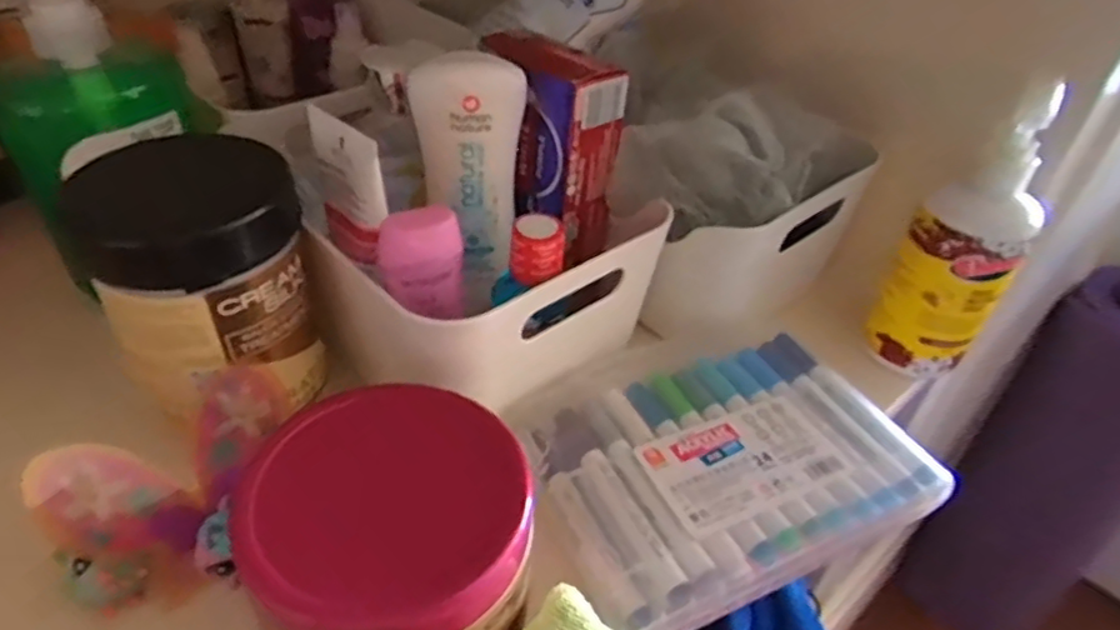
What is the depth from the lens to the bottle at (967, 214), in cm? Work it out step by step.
Opposite edges: (1061, 79), (898, 371)
True span across the line of sight ≈ 18.6 cm
Span in pixels = sqrt((1061 - 898)^2 + (371 - 79)^2) = 334 px
Focal length ≈ 710 px
Distance = focal length * true span / span in pixels = 710 * 18.6 / 334 = 39.5 cm
